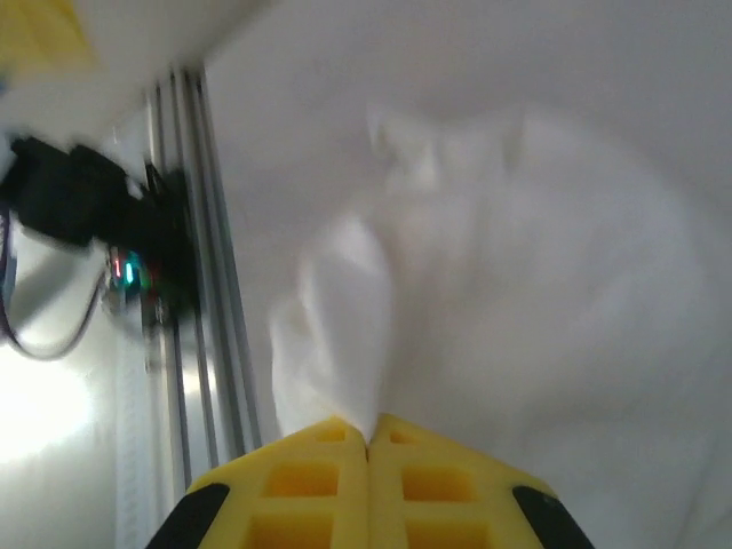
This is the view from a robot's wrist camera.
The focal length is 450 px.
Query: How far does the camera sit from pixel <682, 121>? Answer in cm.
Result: 24.5
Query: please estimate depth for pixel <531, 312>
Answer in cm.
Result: 24.4
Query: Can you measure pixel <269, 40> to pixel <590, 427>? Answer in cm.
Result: 51.7
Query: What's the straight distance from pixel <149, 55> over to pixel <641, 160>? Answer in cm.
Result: 62.5
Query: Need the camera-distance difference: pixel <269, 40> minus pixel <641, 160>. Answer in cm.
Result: 27.6
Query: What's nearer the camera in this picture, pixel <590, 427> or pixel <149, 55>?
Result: pixel <590, 427>
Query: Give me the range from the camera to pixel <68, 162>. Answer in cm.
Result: 35.9
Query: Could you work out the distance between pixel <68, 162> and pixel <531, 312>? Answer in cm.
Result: 36.6
